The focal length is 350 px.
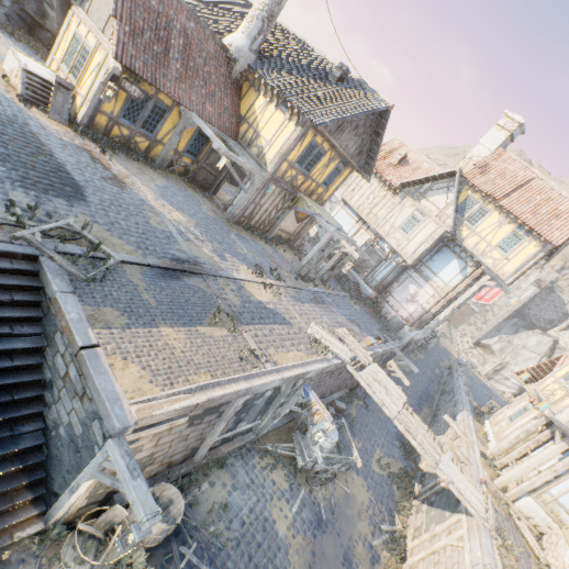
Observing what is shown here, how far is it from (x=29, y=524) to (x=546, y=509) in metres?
17.7

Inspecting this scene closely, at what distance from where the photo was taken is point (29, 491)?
6.46 meters

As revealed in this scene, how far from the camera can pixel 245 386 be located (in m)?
8.46

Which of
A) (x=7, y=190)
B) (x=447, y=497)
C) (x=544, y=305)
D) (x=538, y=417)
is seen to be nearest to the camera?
(x=7, y=190)

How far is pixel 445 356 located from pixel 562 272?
6512cm

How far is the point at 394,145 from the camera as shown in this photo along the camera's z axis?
27.7 meters

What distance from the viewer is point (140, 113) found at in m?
14.3

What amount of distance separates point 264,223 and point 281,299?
618 cm

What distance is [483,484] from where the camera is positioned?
1416cm

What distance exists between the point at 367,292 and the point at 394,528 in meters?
14.2

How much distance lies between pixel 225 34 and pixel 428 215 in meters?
15.4

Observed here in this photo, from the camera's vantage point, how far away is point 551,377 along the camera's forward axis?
16110 millimetres

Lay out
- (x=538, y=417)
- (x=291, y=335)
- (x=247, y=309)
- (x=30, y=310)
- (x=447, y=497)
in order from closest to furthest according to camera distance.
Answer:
1. (x=30, y=310)
2. (x=247, y=309)
3. (x=291, y=335)
4. (x=447, y=497)
5. (x=538, y=417)

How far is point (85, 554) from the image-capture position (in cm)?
660

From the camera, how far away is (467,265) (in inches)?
874

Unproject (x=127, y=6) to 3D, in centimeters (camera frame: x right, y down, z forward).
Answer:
(-529, -939, 1238)

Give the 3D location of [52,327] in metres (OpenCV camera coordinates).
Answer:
(-4.60, 0.87, 6.96)

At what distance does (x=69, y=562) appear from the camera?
6472mm

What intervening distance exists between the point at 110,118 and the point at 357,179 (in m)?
18.4

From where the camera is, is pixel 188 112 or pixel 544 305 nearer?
pixel 188 112

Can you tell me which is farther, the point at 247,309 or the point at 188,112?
the point at 188,112

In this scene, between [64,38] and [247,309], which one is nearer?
[247,309]

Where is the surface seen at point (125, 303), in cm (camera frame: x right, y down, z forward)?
(-359, 45, 798)
